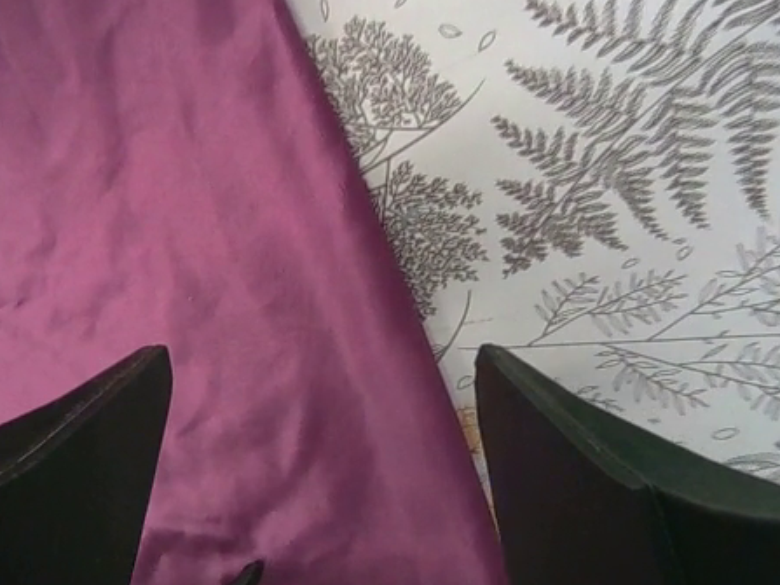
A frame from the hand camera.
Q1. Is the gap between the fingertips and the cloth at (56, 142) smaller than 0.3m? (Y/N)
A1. Y.

